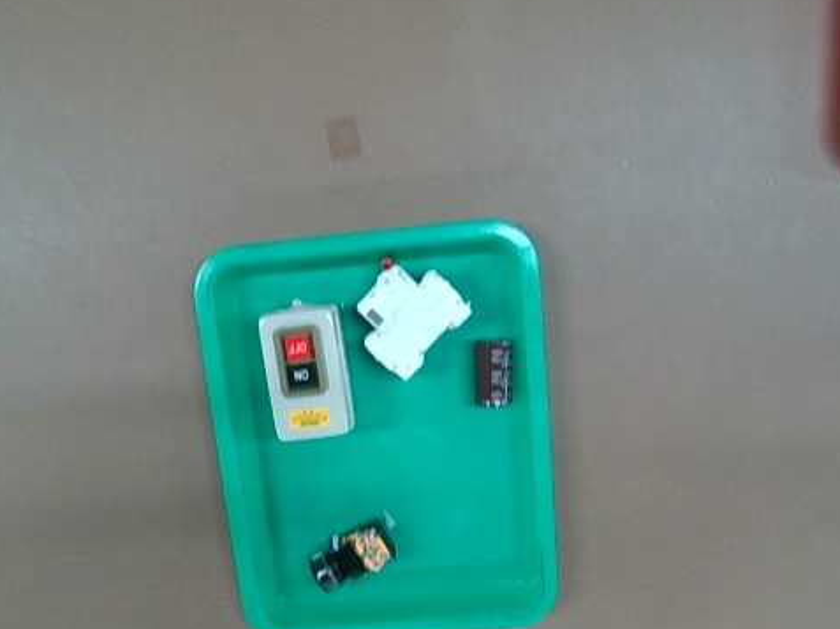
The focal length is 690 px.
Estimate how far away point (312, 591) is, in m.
0.598
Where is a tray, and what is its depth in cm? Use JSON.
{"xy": [462, 471], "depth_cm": 57.0}
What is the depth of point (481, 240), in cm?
51.7
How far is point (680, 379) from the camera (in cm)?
54.8
